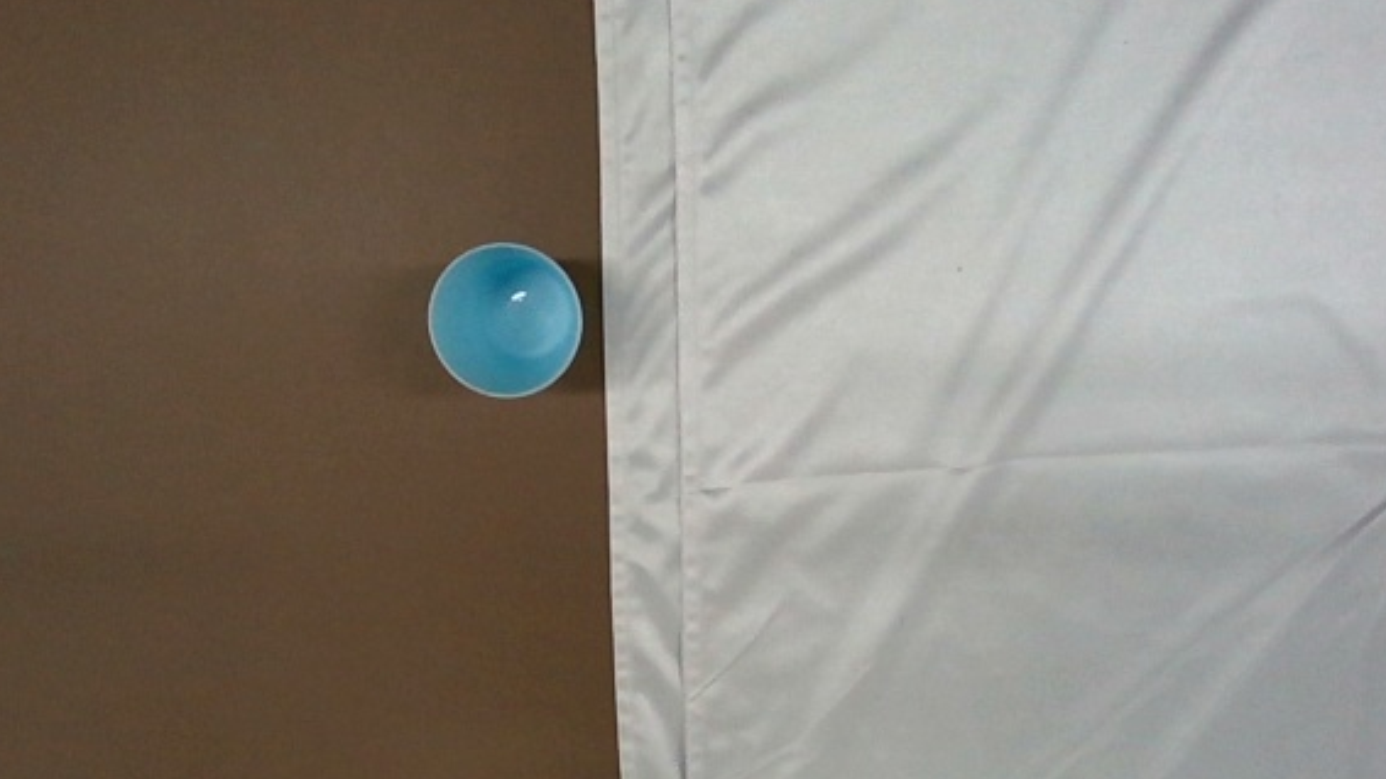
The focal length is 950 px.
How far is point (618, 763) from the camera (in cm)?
61.2
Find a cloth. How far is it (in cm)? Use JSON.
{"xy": [1002, 182], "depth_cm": 52.5}
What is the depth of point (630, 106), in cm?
52.4
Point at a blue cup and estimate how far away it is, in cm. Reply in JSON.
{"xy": [503, 304], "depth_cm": 55.2}
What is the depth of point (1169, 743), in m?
0.59
